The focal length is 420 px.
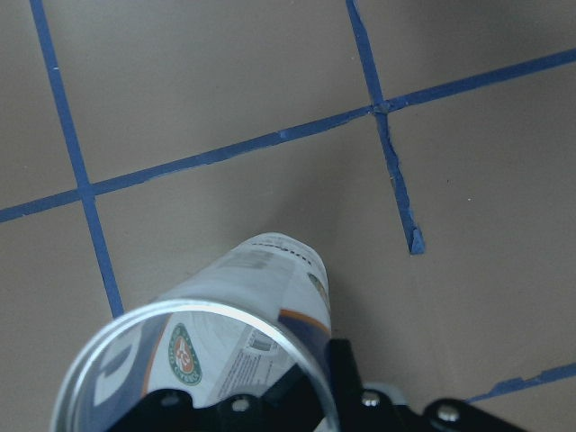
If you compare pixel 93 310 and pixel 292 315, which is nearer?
pixel 292 315

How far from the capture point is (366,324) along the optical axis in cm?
33.1

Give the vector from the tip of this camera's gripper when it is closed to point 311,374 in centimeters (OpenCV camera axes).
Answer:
(-0.6, -0.9, -3.0)

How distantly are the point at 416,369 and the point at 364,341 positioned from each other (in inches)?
1.81

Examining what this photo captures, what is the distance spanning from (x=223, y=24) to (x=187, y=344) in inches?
9.87

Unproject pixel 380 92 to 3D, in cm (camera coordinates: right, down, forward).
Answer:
(6.9, -9.6, 32.6)

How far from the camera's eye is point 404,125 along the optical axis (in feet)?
1.070

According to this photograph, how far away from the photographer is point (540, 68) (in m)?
0.321

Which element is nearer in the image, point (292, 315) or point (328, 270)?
point (292, 315)

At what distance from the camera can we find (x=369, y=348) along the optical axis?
13.03 inches

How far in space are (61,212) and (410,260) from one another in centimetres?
28.4

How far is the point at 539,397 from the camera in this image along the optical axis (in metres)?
0.327

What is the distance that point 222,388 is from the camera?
17.7cm

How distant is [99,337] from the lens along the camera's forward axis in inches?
6.10

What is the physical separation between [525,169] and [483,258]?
76mm

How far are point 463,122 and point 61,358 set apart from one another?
375 mm

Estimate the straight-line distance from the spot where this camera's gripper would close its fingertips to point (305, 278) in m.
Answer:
0.050

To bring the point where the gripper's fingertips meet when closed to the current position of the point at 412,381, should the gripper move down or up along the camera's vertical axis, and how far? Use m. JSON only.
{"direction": "down", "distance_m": 0.073}

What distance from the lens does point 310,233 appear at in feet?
1.085

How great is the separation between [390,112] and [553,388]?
0.252m

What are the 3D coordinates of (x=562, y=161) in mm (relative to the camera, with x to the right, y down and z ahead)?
(210, -42, 322)

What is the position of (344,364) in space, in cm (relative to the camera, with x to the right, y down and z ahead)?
(1.7, 4.9, 13.6)

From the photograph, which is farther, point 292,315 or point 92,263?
point 92,263

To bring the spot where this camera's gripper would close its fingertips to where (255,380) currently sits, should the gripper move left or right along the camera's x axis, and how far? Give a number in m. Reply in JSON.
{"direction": "left", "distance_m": 0.028}

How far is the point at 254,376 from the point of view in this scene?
0.180m
